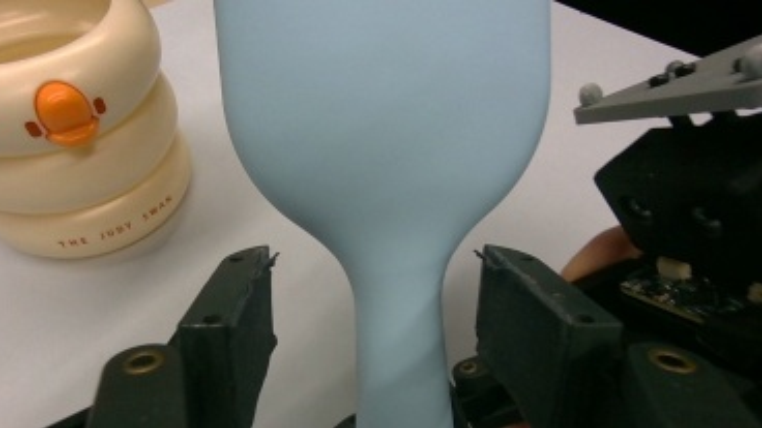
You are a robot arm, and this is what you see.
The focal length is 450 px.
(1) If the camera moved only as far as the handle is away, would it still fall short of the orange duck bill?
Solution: yes
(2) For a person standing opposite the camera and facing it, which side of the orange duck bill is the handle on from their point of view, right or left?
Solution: left
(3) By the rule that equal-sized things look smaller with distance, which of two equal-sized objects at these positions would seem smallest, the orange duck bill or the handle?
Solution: the orange duck bill
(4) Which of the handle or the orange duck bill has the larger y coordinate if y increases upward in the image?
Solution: the orange duck bill
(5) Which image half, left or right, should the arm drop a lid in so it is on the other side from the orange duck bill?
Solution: right
